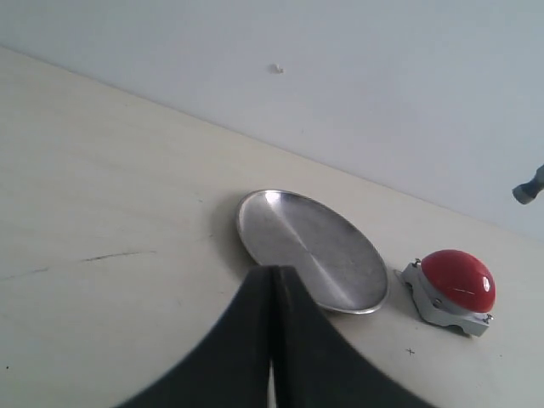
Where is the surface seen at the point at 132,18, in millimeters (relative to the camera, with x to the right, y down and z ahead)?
(-191, -231, 583)

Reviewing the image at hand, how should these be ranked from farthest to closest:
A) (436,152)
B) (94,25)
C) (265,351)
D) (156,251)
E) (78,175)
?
1. (436,152)
2. (94,25)
3. (78,175)
4. (156,251)
5. (265,351)

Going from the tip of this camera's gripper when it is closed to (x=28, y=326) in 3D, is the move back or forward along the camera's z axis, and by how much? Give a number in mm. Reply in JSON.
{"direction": "forward", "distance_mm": 162}

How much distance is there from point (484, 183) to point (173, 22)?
63.3 cm

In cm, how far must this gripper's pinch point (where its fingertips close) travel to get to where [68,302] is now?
24.8

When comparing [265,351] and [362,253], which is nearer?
[265,351]

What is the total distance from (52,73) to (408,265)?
54.6 centimetres

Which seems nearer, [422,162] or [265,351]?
[265,351]

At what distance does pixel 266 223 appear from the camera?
1.640ft

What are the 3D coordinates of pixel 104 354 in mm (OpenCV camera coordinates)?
(-114, 116, 290)

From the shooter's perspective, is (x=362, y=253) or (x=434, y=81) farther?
(x=434, y=81)

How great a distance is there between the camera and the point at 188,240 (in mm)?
422

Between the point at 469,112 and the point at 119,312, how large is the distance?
2.113 feet

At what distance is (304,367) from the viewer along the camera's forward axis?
2.73 inches

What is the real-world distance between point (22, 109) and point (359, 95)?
1.560ft

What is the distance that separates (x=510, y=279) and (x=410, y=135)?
0.936ft

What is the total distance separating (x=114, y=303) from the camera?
32.5 cm

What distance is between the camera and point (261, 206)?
51.6 cm

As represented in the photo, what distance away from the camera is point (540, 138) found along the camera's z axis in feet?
2.506

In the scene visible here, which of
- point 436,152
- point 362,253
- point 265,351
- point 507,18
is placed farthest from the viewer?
point 436,152

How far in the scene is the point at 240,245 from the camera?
1.483ft

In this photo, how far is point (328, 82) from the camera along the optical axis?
66.4 centimetres

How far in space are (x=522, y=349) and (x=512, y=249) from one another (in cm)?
33.3

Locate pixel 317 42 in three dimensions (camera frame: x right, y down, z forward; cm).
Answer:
(7.0, -21.2, 62.6)

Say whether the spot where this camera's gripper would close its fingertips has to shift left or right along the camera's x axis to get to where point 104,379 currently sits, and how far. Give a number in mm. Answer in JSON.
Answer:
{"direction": "left", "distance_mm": 110}

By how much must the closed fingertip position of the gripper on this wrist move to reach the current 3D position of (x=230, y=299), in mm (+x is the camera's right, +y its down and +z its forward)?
(-38, 72, 261)

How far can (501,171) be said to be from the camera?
80.0 cm
